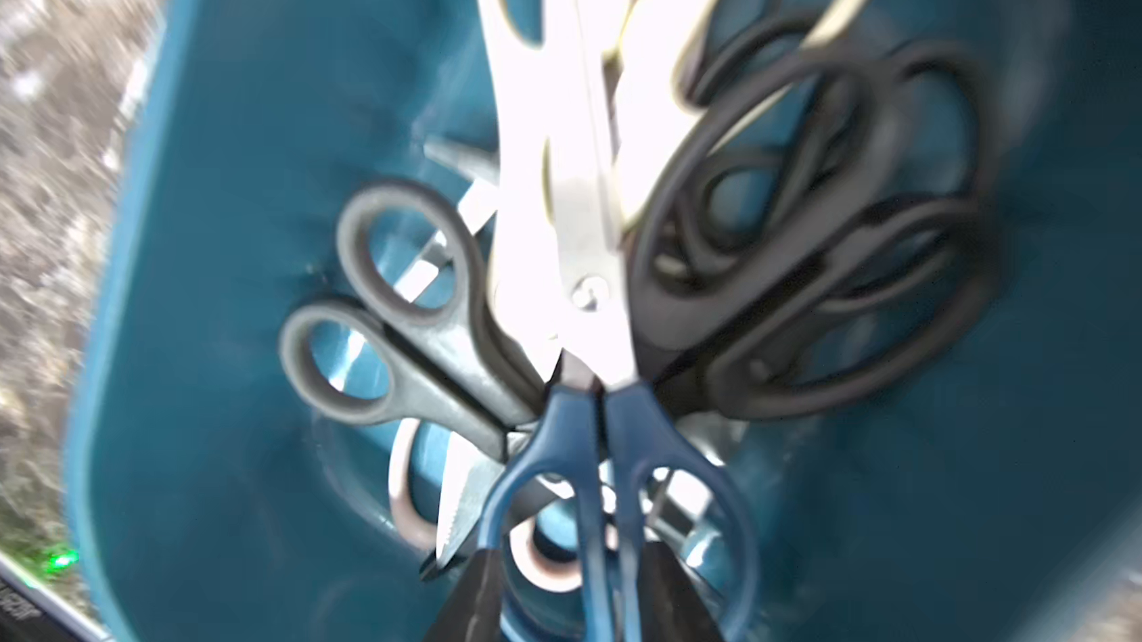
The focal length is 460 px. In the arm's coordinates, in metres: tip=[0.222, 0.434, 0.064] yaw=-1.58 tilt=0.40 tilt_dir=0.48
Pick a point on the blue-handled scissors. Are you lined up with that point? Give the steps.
Blue-handled scissors: pixel (574, 427)
Going straight down, the gripper lands at: (564, 571)
Gap right in the picture ≈ 0.002 m
Gap up in the picture ≈ 0.029 m
Picture right, in the arm's axes = (cos(yaw), sin(yaw)) = (cos(-1.58), sin(-1.58)) = (-0.009, -1.000)
Picture up, in the arm's axes = (-sin(yaw), cos(yaw)) = (1.000, -0.009)
Move = gap right × picture right + gap up × picture up = 0.002 × (-0.009, -1.000) + 0.029 × (1.000, -0.009) = (0.029, -0.002) m
Target = tip + move = (0.222, 0.434) + (0.029, -0.002) = (0.251, 0.432) m
Length of the move = √(0.029² + (-0.002)²) = 0.029 m
Lined up (within 0.02 m)? 0.029 ≥ 0.02, so no
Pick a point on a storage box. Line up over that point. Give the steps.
Storage box: pixel (233, 191)
Going straight down, the gripper lands at: (564, 571)
Gap right in the picture ≈ -0.071 m
Gap up in the picture ≈ 0.074 m
Picture right, in the arm's axes = (cos(yaw), sin(yaw)) = (cos(-1.58), sin(-1.58)) = (-0.009, -1.000)
Picture up, in the arm's axes = (-sin(yaw), cos(yaw)) = (1.000, -0.009)
Move = gap right × picture right + gap up × picture up = -0.071 × (-0.009, -1.000) + 0.074 × (1.000, -0.009) = (0.075, 0.070) m
Target = tip + move = (0.222, 0.434) + (0.075, 0.070) = (0.297, 0.504) m
Length of the move = √(0.075² + 0.070²) = 0.103 m
Lined up before moving (within 0.02 m)? 0.103 ≥ 0.02, so no
